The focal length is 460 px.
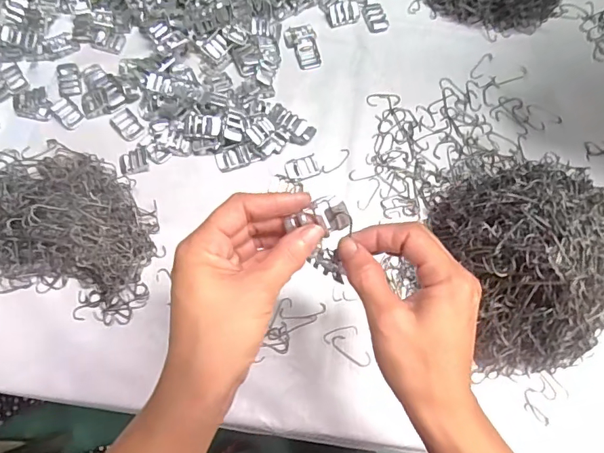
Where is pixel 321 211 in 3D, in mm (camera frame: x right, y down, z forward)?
(12, -9, 276)

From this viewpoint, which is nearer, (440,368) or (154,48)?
(440,368)

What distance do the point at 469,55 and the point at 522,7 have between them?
0.276ft

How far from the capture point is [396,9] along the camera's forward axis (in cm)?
61.0

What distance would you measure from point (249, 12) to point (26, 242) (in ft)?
1.211

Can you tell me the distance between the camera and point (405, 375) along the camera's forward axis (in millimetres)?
250

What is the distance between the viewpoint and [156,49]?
0.555m

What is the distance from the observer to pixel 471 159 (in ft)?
1.822

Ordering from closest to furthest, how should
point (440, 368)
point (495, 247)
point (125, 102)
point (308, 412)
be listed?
1. point (440, 368)
2. point (495, 247)
3. point (308, 412)
4. point (125, 102)

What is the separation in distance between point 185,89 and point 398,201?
27.5 cm

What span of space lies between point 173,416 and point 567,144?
1.806 ft

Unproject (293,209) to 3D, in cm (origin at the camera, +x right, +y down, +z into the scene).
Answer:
(-0.5, -1.0, 27.1)

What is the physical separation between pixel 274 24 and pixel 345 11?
0.310 ft

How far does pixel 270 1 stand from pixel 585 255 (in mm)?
450

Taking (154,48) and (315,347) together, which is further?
(154,48)

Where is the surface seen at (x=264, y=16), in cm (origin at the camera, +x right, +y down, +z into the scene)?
(-4.7, -26.3, 58.1)

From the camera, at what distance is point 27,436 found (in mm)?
1129

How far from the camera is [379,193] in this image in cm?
53.6

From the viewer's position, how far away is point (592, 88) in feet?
1.947

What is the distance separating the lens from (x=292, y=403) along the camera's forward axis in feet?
1.518

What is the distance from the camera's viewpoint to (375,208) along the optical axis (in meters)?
0.528

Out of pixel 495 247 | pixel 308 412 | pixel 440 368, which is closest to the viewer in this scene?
pixel 440 368

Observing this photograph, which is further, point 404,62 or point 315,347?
point 404,62
